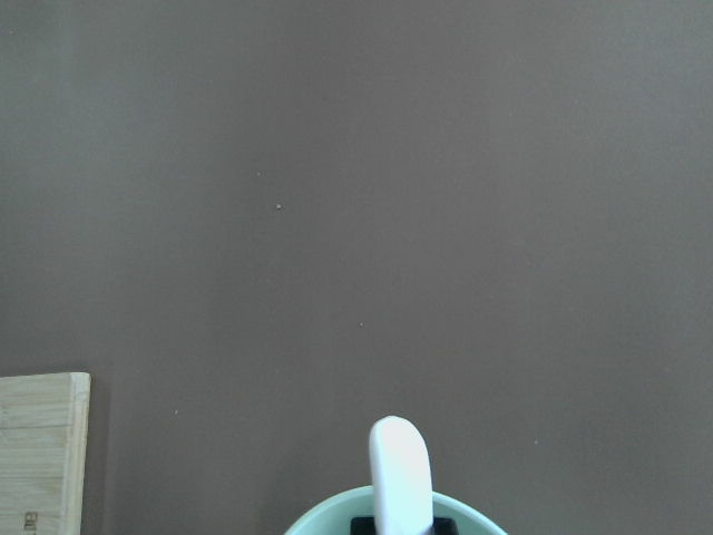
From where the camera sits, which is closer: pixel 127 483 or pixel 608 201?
pixel 608 201

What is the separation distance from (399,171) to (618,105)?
0.124 metres

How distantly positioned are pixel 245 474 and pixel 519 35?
0.992 ft

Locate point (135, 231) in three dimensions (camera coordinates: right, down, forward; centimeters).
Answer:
(-15.7, -2.4, 36.3)

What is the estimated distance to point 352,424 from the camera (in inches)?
11.11

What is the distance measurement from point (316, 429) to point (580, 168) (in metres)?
0.202

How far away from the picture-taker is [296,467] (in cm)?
28.6

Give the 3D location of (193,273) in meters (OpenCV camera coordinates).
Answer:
(-0.108, 0.005, 0.339)

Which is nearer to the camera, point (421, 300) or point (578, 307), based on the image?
point (578, 307)

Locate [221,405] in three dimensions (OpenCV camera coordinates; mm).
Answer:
(-82, 84, 310)

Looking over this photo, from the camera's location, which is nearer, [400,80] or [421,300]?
[421,300]

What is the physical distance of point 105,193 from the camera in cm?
38.0

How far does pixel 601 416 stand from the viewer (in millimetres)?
246

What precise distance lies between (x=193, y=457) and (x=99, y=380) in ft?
0.293

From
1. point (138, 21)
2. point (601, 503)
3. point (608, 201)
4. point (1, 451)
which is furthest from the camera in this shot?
point (138, 21)

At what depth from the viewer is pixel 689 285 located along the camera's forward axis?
247 mm

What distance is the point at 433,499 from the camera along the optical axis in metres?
0.210

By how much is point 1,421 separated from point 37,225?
5.71 inches

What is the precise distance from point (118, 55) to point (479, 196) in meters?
0.314

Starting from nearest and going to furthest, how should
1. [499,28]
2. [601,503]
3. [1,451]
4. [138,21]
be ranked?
[601,503], [499,28], [1,451], [138,21]

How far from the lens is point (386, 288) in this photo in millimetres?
295

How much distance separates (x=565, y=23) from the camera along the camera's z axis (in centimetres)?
29.8

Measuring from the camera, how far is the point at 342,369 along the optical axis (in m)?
0.291
